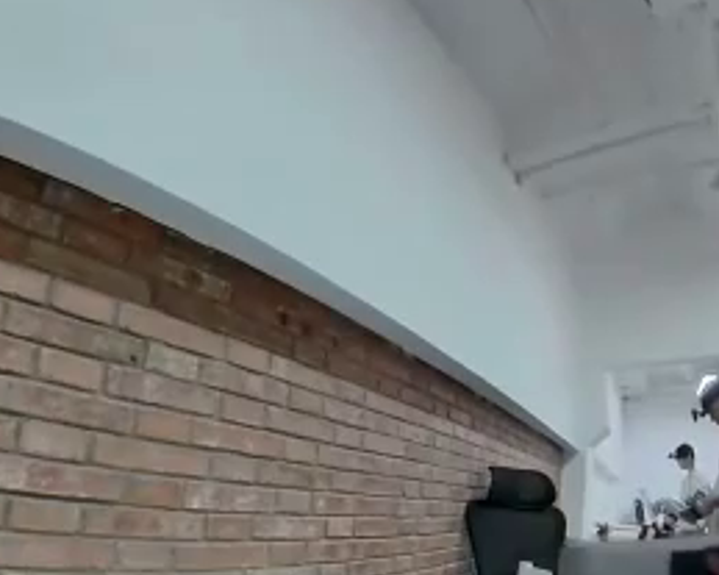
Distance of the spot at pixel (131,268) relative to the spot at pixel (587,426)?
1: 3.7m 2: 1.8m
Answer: 1
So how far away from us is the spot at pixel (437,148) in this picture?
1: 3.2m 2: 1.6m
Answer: 2
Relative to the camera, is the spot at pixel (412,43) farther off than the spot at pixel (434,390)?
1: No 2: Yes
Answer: 2
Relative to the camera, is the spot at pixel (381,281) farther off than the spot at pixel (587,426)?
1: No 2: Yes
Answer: 1
